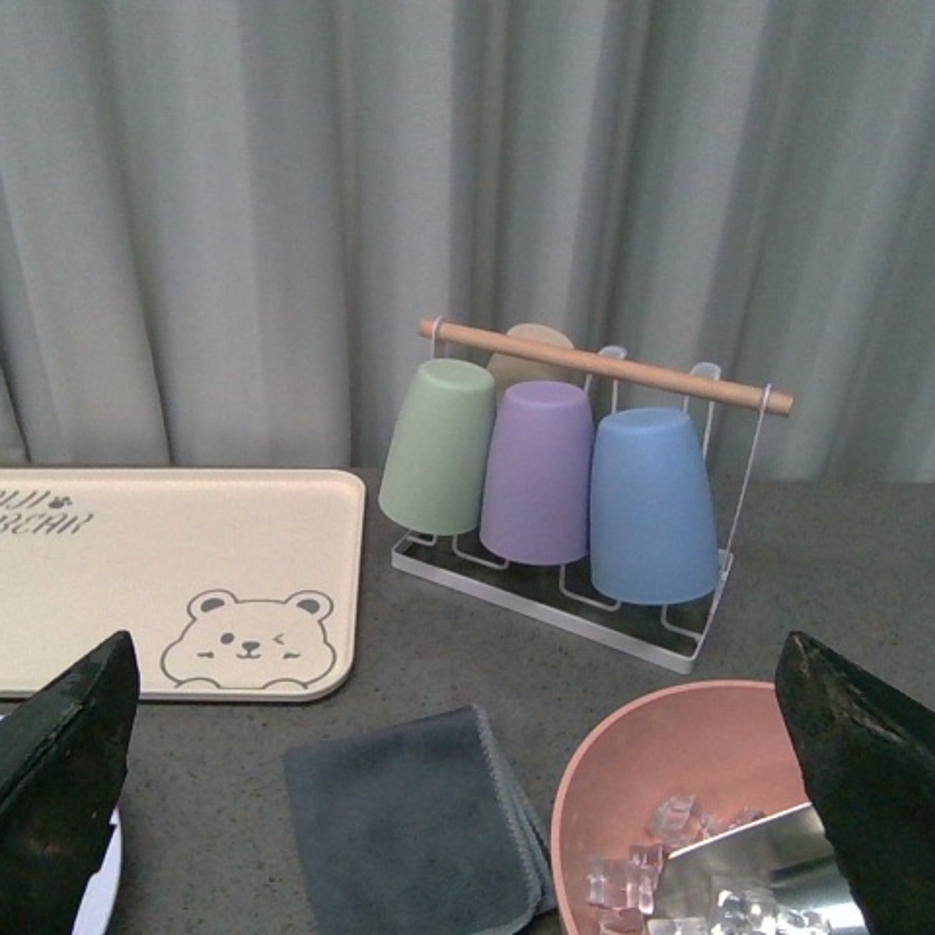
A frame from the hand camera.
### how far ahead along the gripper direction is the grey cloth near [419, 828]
~17.8 cm.

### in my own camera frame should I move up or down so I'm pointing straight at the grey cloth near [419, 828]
Down.

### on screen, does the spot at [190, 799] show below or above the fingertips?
Below.

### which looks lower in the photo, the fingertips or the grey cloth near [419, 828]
The grey cloth near [419, 828].

